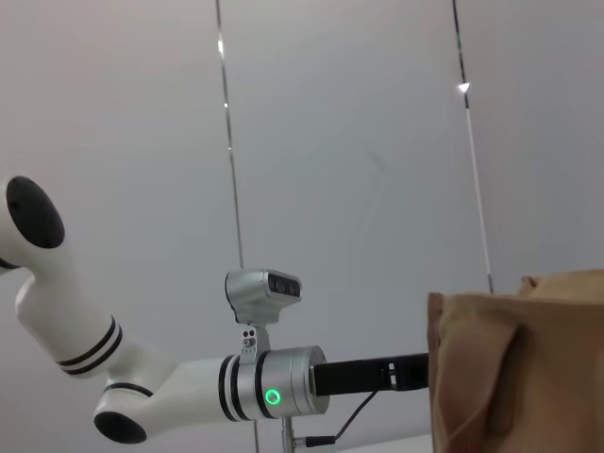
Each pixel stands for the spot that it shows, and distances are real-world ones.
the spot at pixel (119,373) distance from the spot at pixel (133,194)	37.0 cm
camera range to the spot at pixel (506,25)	91.1 cm
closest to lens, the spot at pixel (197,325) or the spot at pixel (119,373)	The spot at pixel (119,373)
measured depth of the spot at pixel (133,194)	81.8 cm
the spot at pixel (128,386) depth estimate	50.0 cm
